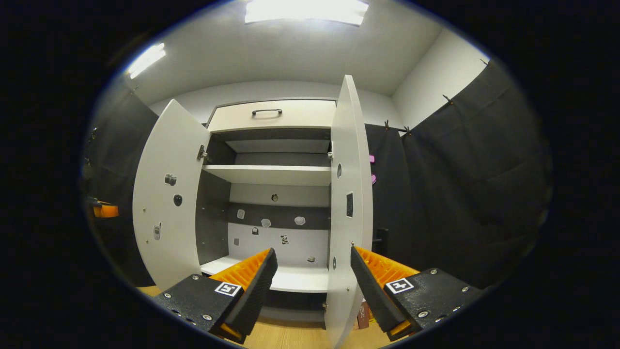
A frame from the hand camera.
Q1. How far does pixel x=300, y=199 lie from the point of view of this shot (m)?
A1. 0.802

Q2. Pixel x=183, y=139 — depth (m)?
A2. 0.365

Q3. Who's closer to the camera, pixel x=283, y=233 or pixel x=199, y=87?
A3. pixel x=283, y=233

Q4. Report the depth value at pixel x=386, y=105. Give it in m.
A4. 2.443

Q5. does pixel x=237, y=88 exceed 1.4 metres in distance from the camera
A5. Yep

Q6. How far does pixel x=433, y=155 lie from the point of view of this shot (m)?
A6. 0.861

